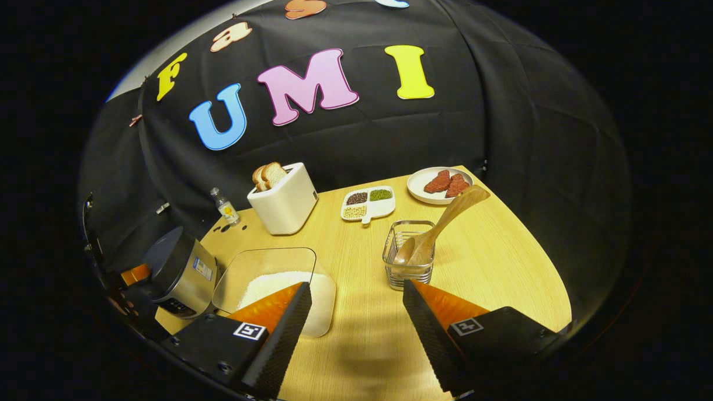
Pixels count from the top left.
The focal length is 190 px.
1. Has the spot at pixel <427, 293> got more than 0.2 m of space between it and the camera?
No.
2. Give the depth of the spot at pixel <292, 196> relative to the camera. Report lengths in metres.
The camera is 0.511 m from the spot at pixel <292, 196>.
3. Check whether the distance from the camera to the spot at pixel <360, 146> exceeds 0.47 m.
Yes.
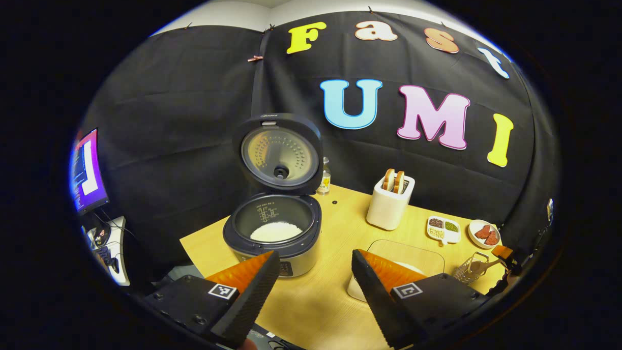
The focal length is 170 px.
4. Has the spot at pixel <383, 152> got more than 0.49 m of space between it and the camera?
Yes.
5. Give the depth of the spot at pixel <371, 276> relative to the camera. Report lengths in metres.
The camera is 0.086 m from the spot at pixel <371, 276>.
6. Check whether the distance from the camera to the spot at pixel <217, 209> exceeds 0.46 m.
Yes.
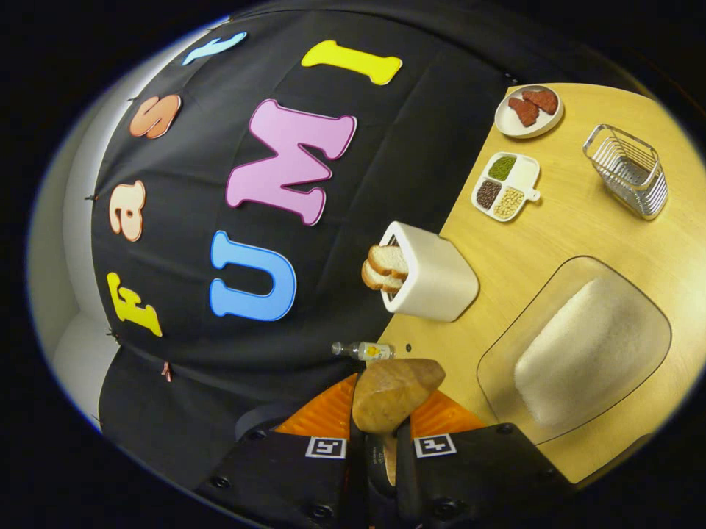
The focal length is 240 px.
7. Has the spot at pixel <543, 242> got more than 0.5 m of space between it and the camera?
No.
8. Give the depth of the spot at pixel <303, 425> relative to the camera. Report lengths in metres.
The camera is 0.075 m from the spot at pixel <303, 425>.
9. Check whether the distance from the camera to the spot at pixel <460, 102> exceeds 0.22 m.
Yes.
